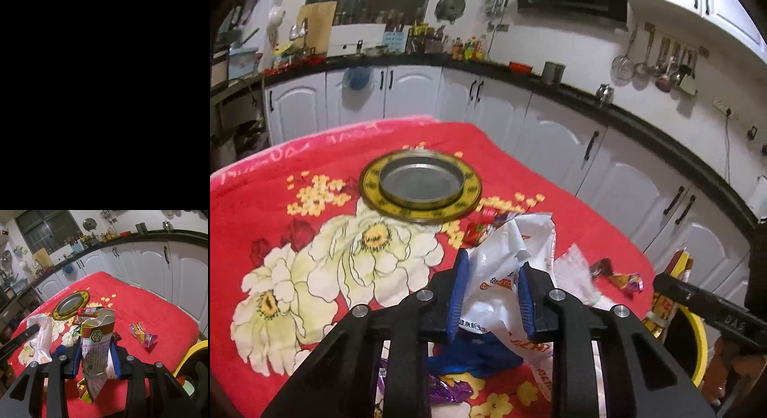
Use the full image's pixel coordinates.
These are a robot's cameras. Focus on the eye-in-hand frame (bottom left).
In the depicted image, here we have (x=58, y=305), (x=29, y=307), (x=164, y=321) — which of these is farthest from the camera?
(x=29, y=307)

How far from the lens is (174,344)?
0.159 metres

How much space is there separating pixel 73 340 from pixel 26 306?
162.9 cm

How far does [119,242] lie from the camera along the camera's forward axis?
33.83 inches

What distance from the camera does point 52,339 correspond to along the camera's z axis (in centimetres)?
30.0

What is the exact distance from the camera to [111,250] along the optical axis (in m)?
1.127

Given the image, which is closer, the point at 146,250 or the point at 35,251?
the point at 146,250

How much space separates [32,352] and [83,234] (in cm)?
219.7

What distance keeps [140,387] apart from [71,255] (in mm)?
2015

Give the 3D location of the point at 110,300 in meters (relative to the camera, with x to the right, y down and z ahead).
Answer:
(0.022, -0.047, 0.340)

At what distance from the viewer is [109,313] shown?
106mm

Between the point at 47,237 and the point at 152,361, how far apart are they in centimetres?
248.0

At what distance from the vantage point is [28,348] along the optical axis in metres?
0.296

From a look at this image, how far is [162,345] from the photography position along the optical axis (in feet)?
0.557

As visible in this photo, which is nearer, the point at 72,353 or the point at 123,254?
the point at 72,353

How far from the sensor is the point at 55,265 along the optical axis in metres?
1.666

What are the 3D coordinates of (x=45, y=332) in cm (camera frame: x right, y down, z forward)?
(-12.4, 4.0, 17.9)
